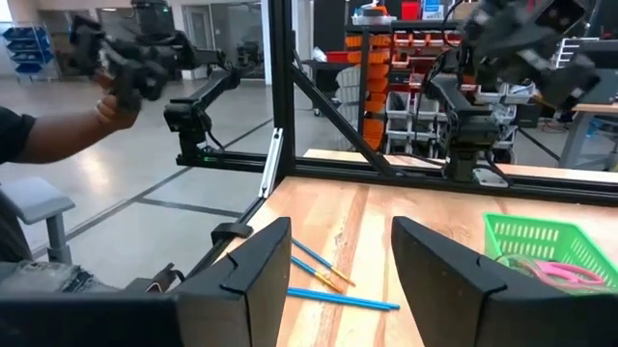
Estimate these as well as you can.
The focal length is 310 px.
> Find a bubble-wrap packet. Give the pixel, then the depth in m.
I can't see the bubble-wrap packet here.
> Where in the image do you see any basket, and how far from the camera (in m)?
column 541, row 242, 0.415 m
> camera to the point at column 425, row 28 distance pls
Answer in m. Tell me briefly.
It's 1.973 m away.
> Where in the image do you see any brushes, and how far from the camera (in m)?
column 330, row 283, 0.387 m
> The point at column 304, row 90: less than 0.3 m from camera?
No.
